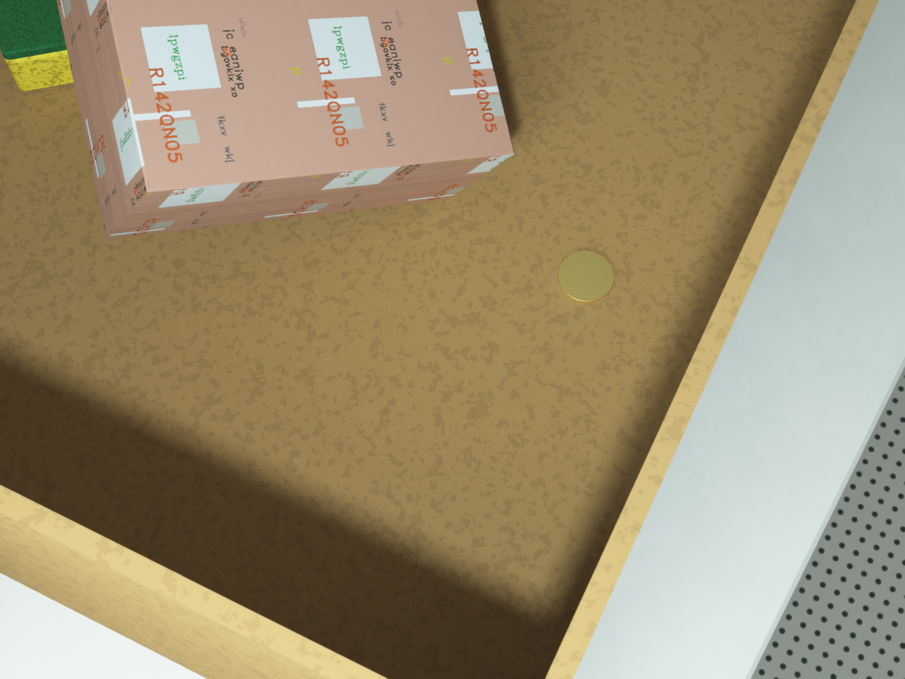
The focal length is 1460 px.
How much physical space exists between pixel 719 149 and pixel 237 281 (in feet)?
0.736

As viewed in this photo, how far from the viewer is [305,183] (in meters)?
0.561

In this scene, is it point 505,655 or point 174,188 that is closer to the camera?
point 174,188

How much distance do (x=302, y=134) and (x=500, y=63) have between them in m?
0.156

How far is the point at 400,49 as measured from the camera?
0.578m

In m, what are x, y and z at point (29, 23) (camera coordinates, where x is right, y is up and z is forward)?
(-0.187, 0.140, 0.643)

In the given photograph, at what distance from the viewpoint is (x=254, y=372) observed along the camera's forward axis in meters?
0.614

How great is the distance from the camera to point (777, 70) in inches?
26.61

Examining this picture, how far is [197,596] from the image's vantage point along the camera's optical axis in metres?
0.408

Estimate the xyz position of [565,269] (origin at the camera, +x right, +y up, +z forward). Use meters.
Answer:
(0.049, 0.030, 0.632)

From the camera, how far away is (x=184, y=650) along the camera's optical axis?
51.4cm

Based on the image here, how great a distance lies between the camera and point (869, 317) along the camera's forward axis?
0.631m

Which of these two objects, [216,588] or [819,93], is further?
[216,588]

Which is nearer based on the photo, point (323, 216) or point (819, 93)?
point (819, 93)

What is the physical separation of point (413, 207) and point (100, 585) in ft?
0.818

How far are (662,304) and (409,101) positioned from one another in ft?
0.471

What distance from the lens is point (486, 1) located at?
0.689 metres
